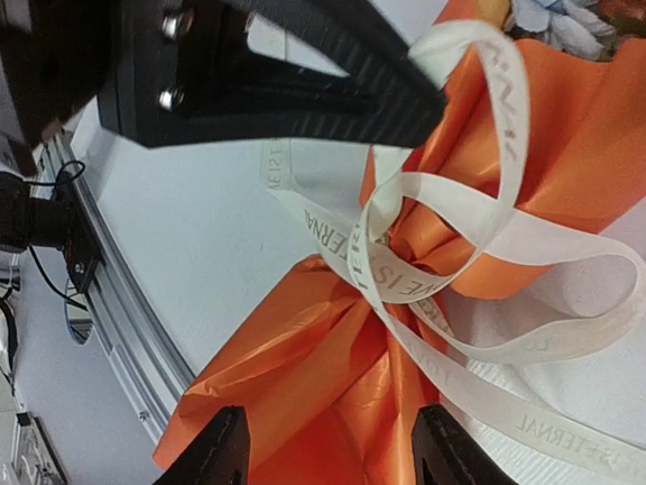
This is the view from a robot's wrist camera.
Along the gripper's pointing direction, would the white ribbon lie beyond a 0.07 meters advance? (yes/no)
no

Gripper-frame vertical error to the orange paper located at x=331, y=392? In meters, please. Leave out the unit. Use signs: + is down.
+0.045

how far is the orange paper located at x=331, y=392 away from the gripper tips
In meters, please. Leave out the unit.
0.065

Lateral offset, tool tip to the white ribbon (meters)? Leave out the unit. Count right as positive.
+0.058

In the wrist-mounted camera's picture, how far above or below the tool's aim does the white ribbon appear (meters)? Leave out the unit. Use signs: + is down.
-0.030

